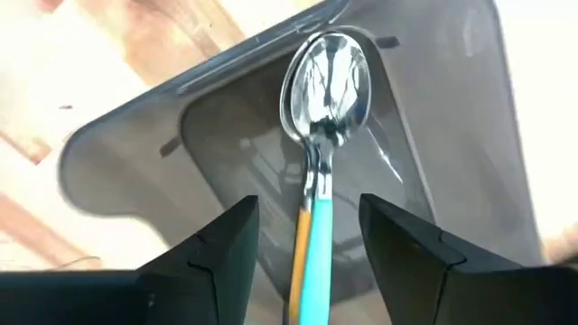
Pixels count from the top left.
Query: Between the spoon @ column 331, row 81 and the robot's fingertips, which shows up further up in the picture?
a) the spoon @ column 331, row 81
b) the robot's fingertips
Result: a
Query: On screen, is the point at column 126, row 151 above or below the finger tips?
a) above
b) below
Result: a
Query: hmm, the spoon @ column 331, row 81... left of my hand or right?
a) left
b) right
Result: b
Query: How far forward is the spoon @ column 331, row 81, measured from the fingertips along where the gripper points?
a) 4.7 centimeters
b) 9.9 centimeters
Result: a
